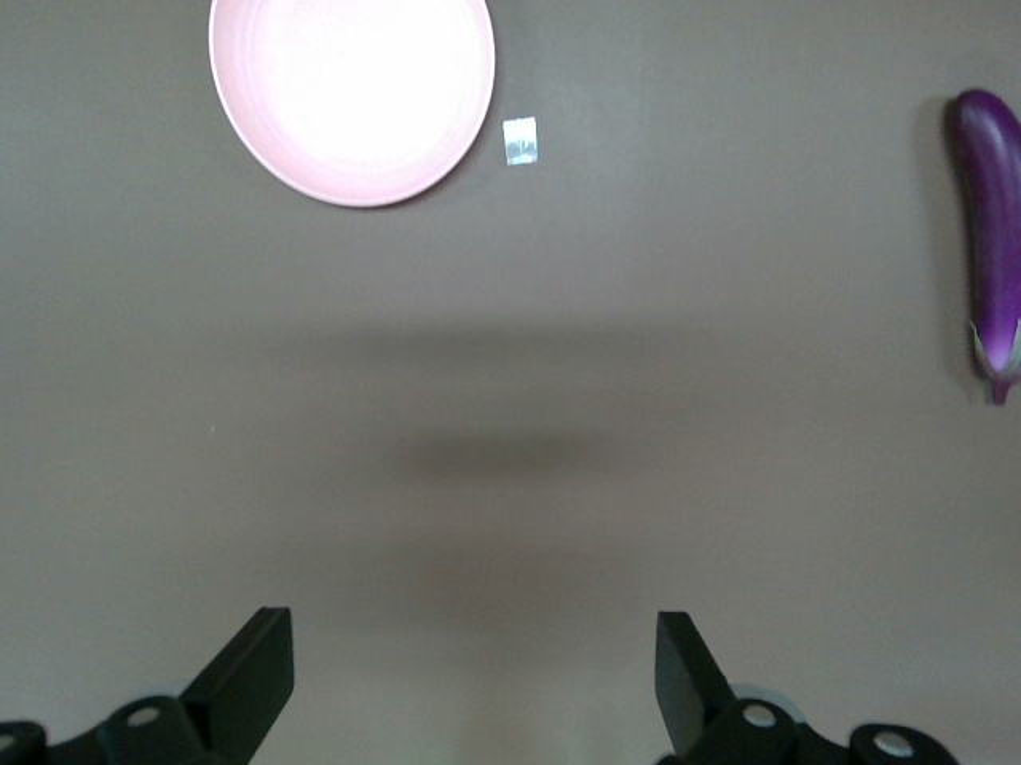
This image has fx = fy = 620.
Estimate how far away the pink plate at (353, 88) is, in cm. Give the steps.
Actual size ≈ 18.8 cm
Edges: (222, 103), (488, 103)
Size in the image = 488 − 222 = 266 px
Depth = focal length × actual size / size in the image = 620 × 18.8 / 266 = 43.8 cm
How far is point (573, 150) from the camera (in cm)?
46.8
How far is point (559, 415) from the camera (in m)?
0.52
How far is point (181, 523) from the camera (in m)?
0.55
